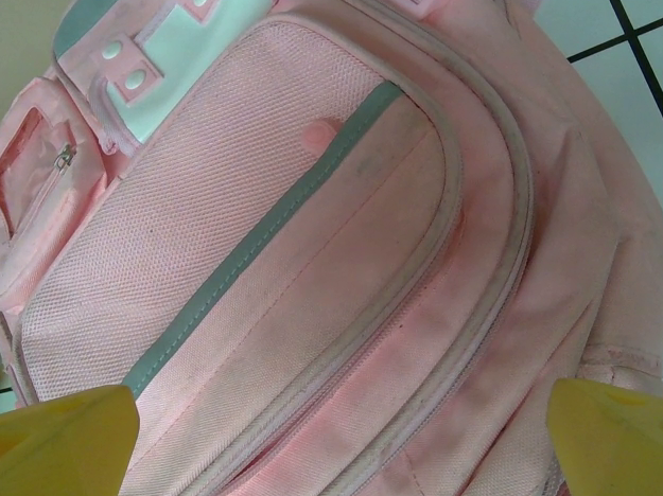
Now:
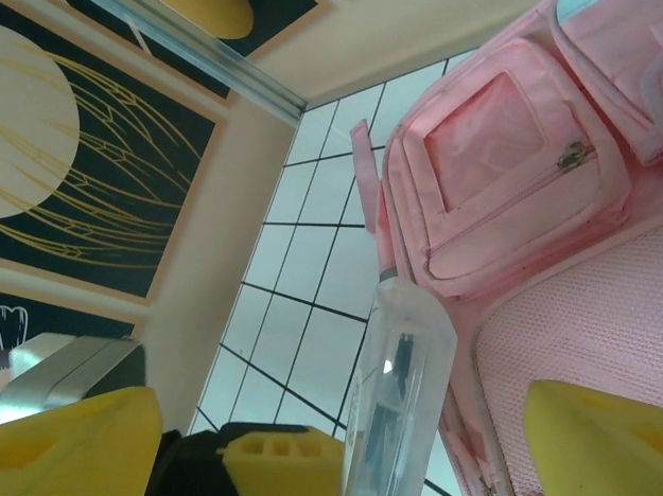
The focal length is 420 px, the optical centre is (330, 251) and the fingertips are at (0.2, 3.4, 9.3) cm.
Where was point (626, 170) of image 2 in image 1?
[101, 160]
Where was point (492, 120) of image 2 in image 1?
[35, 151]
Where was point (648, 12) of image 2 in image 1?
[103, 45]
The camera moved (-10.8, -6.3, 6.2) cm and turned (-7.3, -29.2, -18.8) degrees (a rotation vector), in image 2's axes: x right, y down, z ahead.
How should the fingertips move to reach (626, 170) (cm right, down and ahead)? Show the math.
Same point in image 1: (101, 160)
Lens distortion: small
With the camera's turn undone = (101, 160) rotated by (7.3, 29.2, 18.8) degrees = (373, 84)
Parallax in x = 373 − 626 = -253 px
Pixels from centre = 373 − 330 = 43 px
Depth = (focal length × move right − pixels from centre × move ahead) ÷ parallax = (420 × (-10.8) − 43 × 6.2) ÷ (-253) = (-4536 − 266.6) ÷ (-253) = -4802.6 ÷ (-253) = 19.0 cm
Right of the camera ≈ 13.6 cm
Down from the camera ≈ -3.7 cm
From the fingertips = (right, down, depth) − fingertips = (13.6, -3.7, 19.0) − (0.2, 3.4, 9.3) = (13.4, -7.1, 9.7) cm
Is that point where the fingertips would close? no
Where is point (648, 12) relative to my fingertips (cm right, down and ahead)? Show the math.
Same point in image 1: (103, 45)
Lens distortion: small
With the camera's turn undone = (103, 45) rotated by (7.3, 29.2, 18.8) degrees = (408, -31)
Parallax in x = 408 − 648 = -240 px
Pixels from centre = 408 − 330 = 78 px
Depth = (focal length × move right − pixels from centre × move ahead) ÷ parallax = (420 × (-10.8) − 78 × 6.2) ÷ (-240) = (-4536 − 483.6) ÷ (-240) = -5019.6 ÷ (-240) = 20.9 cm
Right of the camera ≈ 16.0 cm
Down from the camera ≈ -12.0 cm
From the fingertips = (right, down, depth) − fingertips = (16.0, -12.0, 20.9) − (0.2, 3.4, 9.3) = (15.8, -15.4, 11.6) cm
Is that point where the fingertips would close? no
